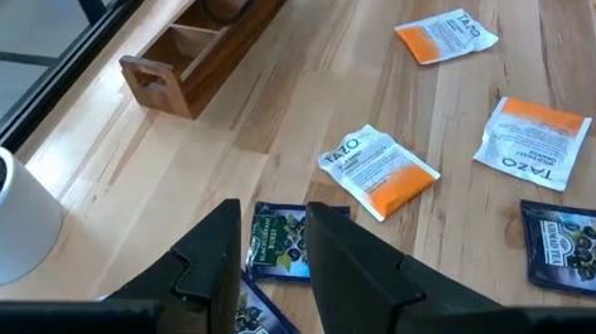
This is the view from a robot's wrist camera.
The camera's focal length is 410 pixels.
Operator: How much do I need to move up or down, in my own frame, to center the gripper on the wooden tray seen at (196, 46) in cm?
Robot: Up 1.0 centimeters.
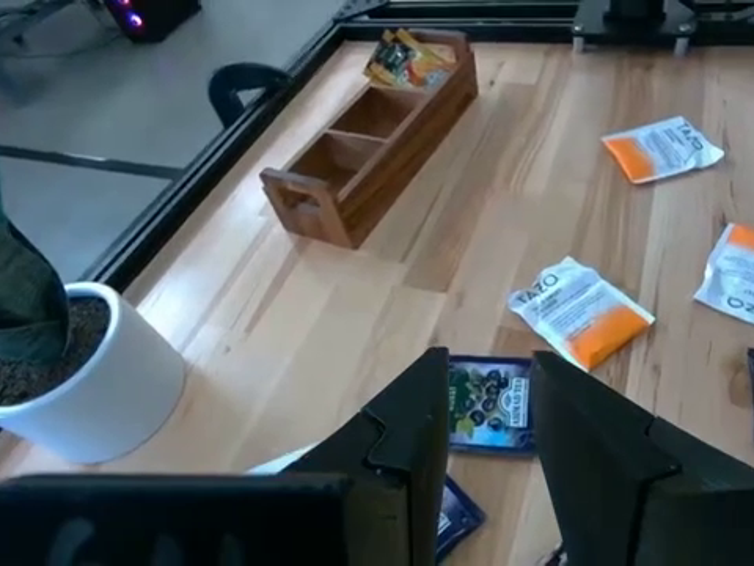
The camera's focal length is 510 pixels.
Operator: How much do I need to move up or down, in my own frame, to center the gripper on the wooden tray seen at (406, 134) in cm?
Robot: Up 2.9 centimeters.
